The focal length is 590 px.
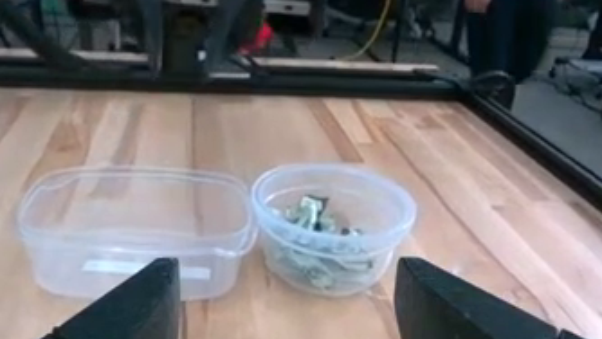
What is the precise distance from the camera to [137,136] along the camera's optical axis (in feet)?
1.896

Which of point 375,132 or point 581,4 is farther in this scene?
point 581,4

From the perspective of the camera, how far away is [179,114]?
0.641 m

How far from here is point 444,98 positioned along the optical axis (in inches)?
30.66

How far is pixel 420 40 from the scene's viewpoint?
387.2 centimetres

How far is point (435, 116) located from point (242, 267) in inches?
15.94

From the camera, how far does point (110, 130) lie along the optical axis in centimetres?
58.0

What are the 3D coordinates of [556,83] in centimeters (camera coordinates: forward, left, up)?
(372.8, -152.6, 51.3)

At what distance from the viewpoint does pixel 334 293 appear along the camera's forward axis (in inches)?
14.56

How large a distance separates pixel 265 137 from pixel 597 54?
3.740m

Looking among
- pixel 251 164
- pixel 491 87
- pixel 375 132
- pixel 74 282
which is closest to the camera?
pixel 74 282

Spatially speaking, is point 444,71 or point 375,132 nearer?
point 375,132

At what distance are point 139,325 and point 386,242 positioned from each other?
28.4 cm

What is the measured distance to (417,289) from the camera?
0.323ft

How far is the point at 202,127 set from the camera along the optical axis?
0.615 metres

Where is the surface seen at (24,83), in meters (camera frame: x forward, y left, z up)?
(0.671, 0.327, 0.102)

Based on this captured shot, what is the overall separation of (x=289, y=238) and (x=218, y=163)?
21.1cm

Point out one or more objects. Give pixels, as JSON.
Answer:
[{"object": "round clear bin", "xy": [370, 255]}]
